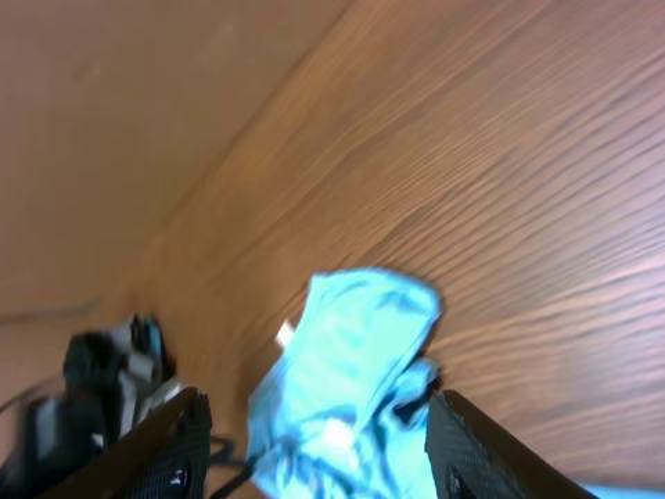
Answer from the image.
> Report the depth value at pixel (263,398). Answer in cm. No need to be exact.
Maybe 59 cm.
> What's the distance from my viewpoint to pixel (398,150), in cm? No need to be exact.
Somewhere near 45 cm.
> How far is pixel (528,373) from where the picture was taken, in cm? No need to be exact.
Around 35 cm.
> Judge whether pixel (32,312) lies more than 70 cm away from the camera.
yep
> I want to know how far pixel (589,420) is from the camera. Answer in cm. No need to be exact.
Approximately 32 cm.
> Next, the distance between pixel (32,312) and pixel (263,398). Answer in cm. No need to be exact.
~71 cm
